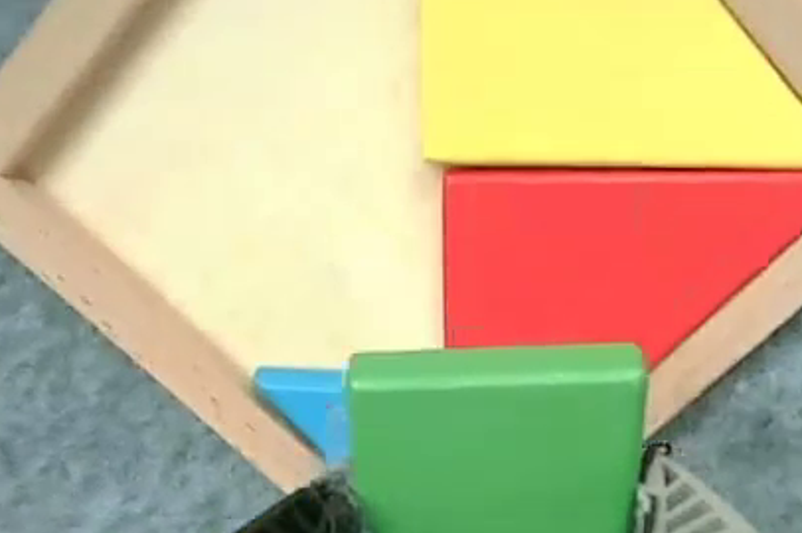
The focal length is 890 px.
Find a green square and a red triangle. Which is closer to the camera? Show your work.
Green square: pixel (498, 460), depth ≈ 11.6 cm
Red triangle: pixel (619, 265), depth ≈ 15.1 cm
Compare the depths: 11.6 < 15.1
Answer: green square
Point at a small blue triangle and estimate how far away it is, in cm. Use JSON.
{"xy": [303, 413], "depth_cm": 16.2}
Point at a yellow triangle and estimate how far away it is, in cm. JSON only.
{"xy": [599, 24], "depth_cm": 13.9}
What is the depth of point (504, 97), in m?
0.143
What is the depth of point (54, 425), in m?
0.176
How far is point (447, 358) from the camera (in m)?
0.115
